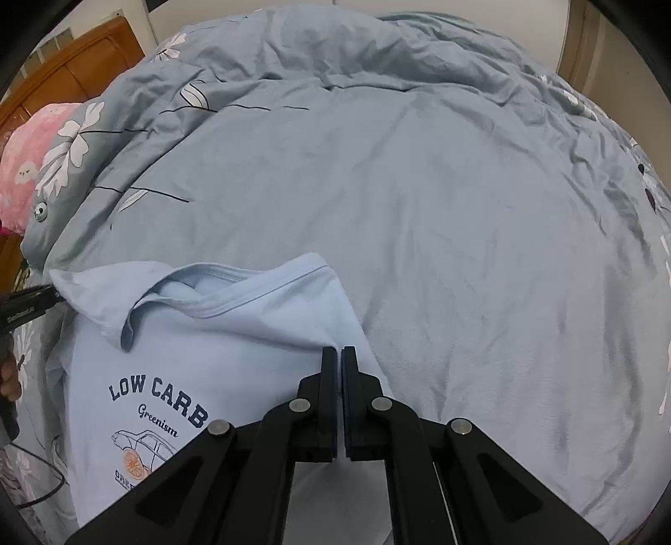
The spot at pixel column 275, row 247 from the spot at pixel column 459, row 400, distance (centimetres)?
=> I get 16.4 cm.
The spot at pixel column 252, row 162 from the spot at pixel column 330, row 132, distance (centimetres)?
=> I get 9.1 cm.
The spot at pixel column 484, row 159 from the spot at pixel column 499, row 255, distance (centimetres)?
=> I get 11.5 cm.
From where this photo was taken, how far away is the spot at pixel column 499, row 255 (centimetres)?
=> About 16.4 cm from the camera.
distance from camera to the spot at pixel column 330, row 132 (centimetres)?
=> Depth: 24.7 cm.
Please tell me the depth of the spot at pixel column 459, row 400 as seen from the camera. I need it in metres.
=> 0.130 m.
